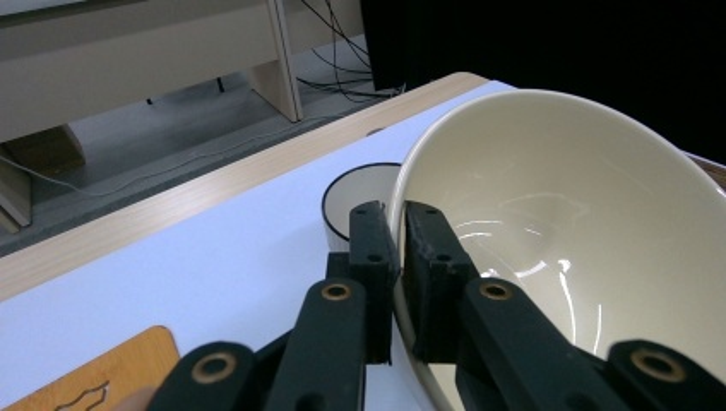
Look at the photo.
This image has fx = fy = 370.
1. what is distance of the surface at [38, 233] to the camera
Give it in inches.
roughly 54.4 inches
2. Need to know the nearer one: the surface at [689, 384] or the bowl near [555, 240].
the surface at [689, 384]
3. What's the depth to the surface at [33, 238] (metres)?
roughly 1.364 metres
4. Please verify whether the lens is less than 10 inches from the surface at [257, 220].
no
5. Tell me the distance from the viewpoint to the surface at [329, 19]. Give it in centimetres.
roughly 164.2 centimetres
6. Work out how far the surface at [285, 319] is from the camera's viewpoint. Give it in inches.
roughly 11.7 inches
